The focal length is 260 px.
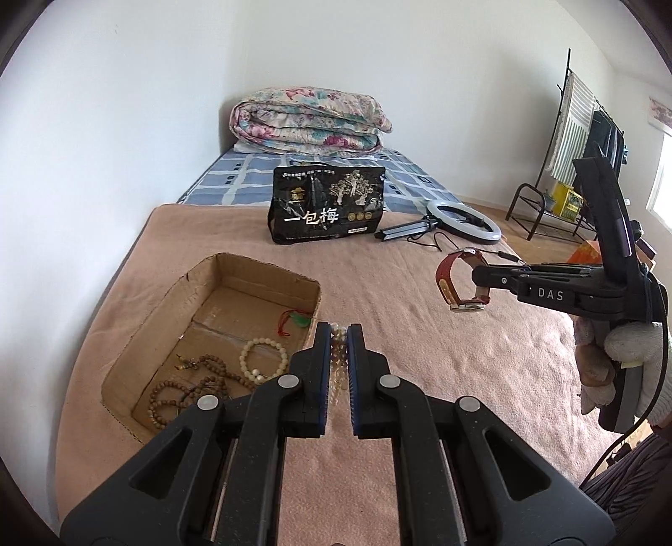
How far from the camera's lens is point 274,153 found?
3.484 ft

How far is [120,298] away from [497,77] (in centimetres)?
236.6

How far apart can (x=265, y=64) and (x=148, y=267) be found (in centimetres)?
142.7

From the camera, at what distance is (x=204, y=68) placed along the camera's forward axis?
1.959 ft

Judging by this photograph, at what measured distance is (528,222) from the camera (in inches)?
73.26

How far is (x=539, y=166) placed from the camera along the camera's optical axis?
1.756 m

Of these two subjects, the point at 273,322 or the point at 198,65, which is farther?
the point at 198,65

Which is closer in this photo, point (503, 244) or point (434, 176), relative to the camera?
point (503, 244)

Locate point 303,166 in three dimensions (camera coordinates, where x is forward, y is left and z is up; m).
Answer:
(0.434, 0.060, 0.173)

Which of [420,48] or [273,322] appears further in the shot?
[420,48]

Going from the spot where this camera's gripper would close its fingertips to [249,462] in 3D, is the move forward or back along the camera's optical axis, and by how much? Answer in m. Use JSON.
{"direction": "back", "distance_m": 0.088}

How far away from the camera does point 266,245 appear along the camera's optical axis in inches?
18.89

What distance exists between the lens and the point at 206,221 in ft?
1.673

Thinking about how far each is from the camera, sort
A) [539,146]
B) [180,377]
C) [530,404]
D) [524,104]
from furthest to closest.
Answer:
[539,146] → [524,104] → [530,404] → [180,377]

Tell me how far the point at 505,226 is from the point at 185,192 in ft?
6.797

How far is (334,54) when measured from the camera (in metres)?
1.177

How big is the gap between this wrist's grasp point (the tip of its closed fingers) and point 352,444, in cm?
18.1

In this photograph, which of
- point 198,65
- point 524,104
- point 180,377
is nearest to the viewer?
point 180,377

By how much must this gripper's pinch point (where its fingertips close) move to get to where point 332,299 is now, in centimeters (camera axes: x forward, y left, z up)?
(26.4, 0.6, -1.8)

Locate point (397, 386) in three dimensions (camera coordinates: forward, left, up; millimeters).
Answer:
(74, -19, -39)

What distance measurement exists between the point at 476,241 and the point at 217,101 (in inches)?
42.19

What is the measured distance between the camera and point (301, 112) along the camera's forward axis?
98.3 centimetres

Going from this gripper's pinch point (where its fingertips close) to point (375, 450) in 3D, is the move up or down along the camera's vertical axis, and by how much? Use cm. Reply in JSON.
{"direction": "down", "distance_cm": 16.1}

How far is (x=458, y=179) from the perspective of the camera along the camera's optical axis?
1810 millimetres

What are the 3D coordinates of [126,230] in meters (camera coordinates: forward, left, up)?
(0.381, 0.414, 0.067)

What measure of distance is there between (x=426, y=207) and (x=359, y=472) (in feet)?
2.340

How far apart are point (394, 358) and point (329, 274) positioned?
7.19 inches
